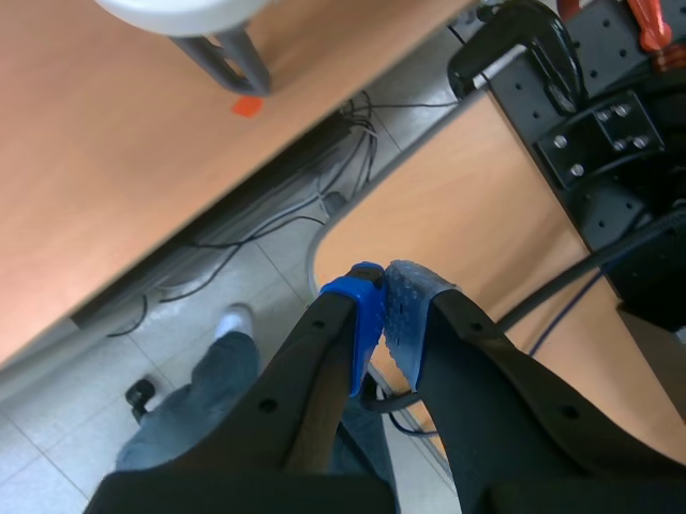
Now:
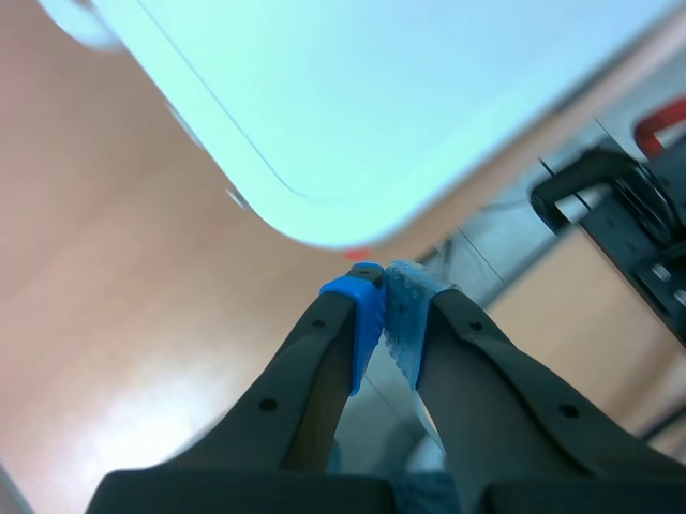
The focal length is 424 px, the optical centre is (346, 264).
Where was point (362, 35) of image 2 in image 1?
out of view
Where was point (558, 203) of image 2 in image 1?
[474, 76]
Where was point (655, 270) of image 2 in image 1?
[554, 139]
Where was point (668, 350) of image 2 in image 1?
[556, 225]
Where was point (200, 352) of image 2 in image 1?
[65, 218]
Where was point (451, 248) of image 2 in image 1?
[376, 151]
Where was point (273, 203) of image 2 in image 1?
out of view
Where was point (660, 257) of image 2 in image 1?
[561, 126]
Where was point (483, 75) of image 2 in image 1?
out of view
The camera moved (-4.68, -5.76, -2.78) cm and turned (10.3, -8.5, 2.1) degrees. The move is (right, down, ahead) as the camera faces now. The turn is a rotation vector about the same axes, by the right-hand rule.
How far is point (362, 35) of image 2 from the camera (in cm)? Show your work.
Same point in image 1: out of view, so can't triangulate
Estimated depth: about 22.1 cm
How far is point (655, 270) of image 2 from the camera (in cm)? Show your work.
Same point in image 1: (554, 139)
Lens distortion: small
With the camera's turn undone = (554, 139) rotated by (-10.3, 8.5, -2.1) degrees = (625, 202)
Shift in y = 202 - 270 = -68 px
Pixels from centre = 202 - 264 = -62 px
Depth = (focal length * move down - pixels from centre * move ahead) / shift = (424 * (-5.76) - (-62) * (-2.78)) / (-68) = (-2442.24 - 172.36) / (-68) = -2614.6 / (-68) = 38.4 cm
